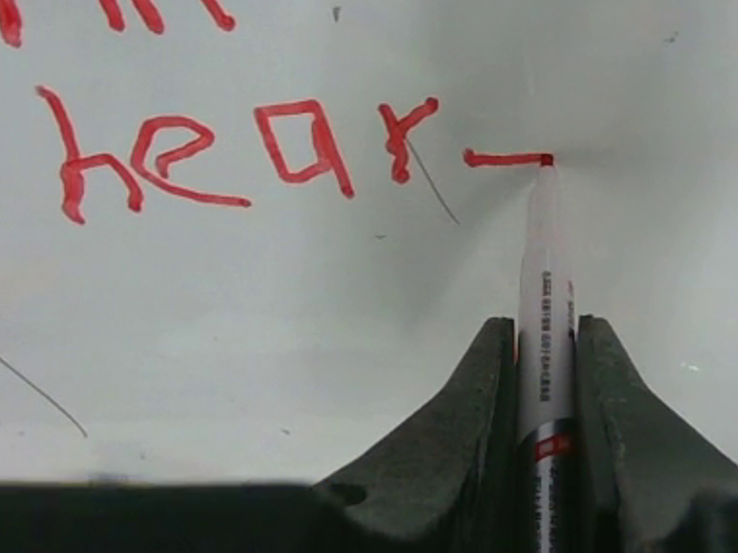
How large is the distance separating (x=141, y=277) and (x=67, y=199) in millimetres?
27

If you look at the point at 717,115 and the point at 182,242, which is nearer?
the point at 717,115

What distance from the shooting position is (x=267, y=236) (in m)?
0.215

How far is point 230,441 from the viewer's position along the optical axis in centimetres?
27.9

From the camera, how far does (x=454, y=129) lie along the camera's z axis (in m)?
0.185

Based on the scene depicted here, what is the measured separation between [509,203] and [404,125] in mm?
32

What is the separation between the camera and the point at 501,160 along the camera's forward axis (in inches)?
7.42

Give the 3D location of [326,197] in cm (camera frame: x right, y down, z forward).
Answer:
(-0.9, -1.9, 20.4)

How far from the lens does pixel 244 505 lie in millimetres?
37

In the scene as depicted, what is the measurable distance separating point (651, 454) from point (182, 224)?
0.154m

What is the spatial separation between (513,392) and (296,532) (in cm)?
8.0

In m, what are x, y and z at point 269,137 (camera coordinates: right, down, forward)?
(-0.021, -0.031, 0.194)

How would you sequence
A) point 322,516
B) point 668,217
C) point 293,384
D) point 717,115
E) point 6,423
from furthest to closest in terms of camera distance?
point 6,423 → point 293,384 → point 668,217 → point 717,115 → point 322,516

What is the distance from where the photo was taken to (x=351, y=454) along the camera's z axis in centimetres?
27.7

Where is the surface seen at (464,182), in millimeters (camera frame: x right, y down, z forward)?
(22, -22, 195)

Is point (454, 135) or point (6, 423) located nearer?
point (454, 135)

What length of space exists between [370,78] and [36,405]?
0.518 feet

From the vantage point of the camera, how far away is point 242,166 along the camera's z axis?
20.0 cm

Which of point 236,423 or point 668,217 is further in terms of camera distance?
point 236,423

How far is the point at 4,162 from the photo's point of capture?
20.9 cm

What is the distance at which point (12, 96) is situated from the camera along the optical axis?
196 mm

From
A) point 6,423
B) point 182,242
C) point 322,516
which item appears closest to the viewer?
point 322,516

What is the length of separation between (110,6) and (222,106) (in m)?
0.028
